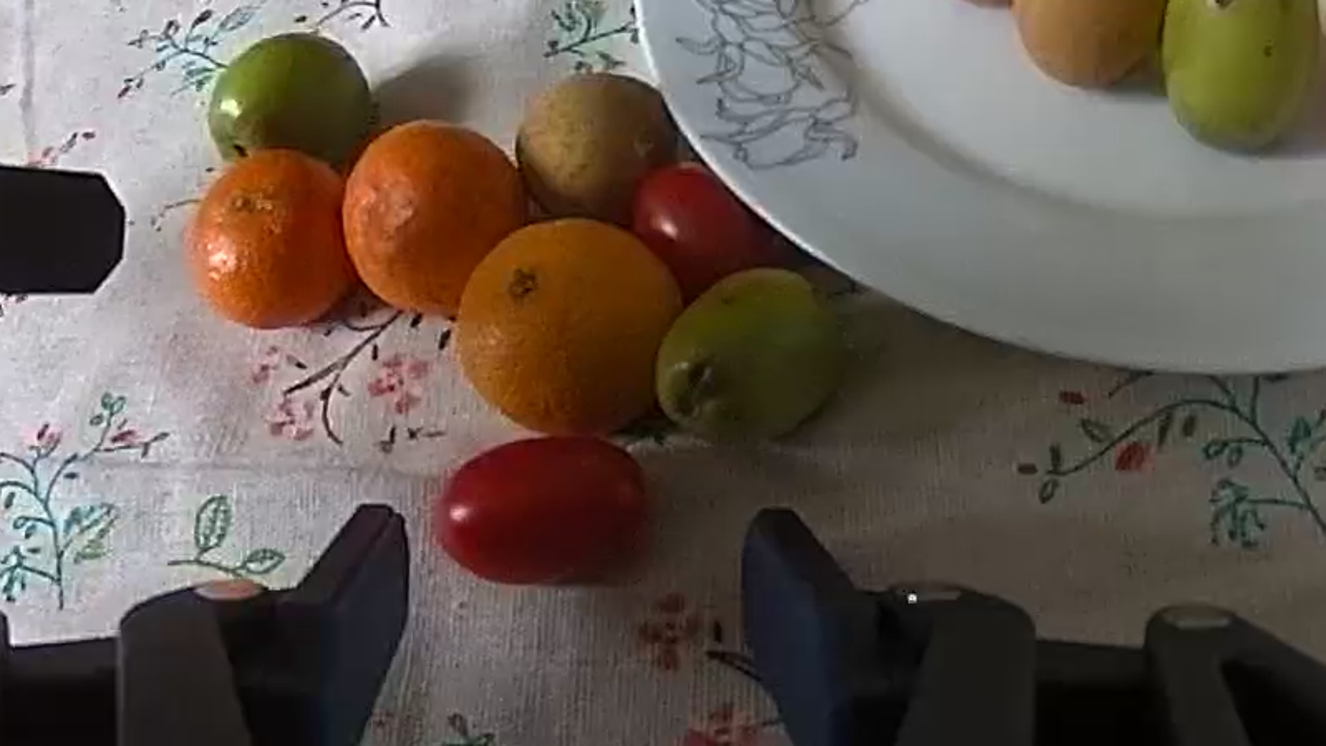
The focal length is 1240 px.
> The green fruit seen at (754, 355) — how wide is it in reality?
27mm
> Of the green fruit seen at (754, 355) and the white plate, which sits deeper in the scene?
The white plate
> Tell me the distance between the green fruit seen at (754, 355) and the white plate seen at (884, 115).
61mm
